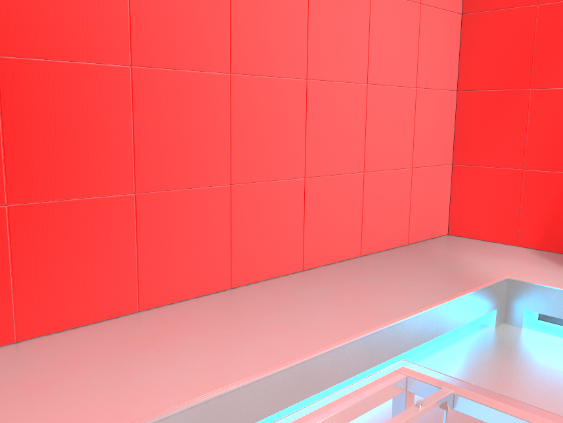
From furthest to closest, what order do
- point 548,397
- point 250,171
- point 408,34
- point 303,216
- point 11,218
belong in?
point 408,34 → point 303,216 → point 250,171 → point 548,397 → point 11,218

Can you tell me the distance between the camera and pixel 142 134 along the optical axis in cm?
234

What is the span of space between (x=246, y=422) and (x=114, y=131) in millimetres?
1188

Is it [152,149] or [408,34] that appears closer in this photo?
[152,149]

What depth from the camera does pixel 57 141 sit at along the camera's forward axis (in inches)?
82.7

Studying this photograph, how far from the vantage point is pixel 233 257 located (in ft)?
9.06

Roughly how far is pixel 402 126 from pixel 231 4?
1.46 m

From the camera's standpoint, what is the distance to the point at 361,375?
7.98 ft

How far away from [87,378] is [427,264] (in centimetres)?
208

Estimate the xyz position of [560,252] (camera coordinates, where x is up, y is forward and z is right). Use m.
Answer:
(-0.25, 3.62, 1.72)

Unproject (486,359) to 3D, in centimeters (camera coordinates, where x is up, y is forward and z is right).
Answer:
(-66, 262, 92)

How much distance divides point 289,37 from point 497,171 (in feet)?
5.93

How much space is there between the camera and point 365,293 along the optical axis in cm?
275

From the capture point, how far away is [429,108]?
149 inches

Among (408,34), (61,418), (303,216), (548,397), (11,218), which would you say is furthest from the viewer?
(408,34)

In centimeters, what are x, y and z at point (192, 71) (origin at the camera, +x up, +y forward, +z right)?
(59, 247, -38)

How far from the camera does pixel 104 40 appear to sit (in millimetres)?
2183

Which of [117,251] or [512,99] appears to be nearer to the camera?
[117,251]

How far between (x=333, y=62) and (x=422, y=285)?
1.24 meters

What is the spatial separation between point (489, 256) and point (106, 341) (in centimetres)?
237

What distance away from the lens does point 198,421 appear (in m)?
1.68

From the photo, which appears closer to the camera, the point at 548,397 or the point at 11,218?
the point at 11,218

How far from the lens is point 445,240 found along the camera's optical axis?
3966mm
